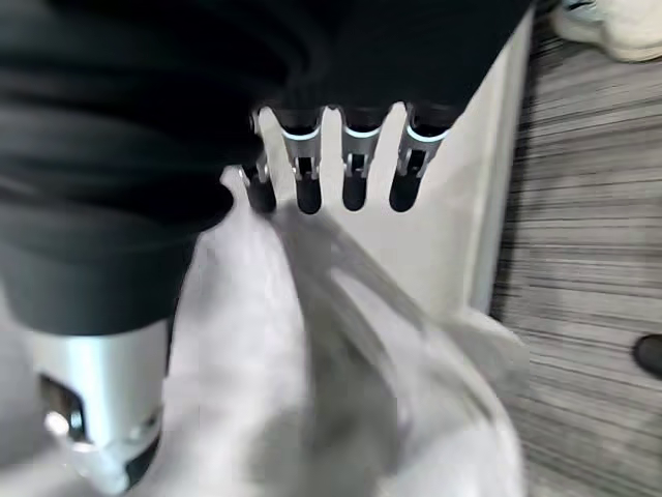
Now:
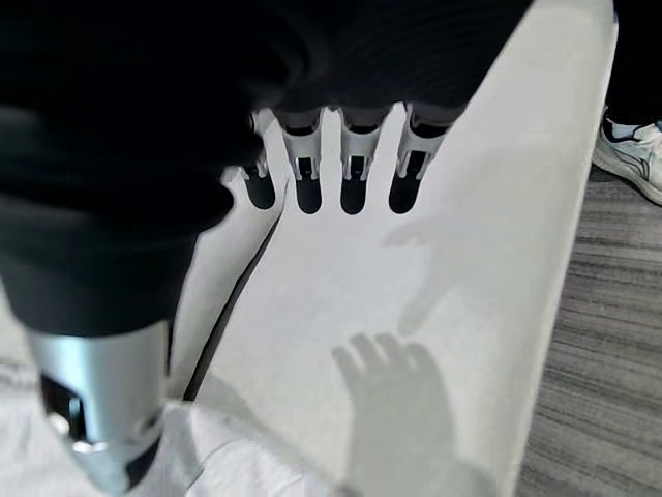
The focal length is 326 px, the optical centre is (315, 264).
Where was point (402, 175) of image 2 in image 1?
on the gripper
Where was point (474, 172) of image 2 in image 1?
hidden
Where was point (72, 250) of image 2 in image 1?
on the gripper
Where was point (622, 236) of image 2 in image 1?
[591, 102]
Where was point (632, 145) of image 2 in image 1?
[584, 10]
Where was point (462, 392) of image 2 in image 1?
[412, 260]
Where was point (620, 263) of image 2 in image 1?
[591, 128]
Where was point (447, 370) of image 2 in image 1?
[401, 249]
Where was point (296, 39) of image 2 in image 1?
on the gripper
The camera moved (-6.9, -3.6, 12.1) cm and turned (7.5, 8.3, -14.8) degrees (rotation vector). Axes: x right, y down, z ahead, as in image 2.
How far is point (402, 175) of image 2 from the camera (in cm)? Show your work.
Same point in image 1: it moves with the camera, so can't triangulate
Depth by eye ≈ 14.8 cm
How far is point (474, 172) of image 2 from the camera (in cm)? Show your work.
Same point in image 1: hidden, so can't triangulate
Depth by eye ≈ 37.3 cm
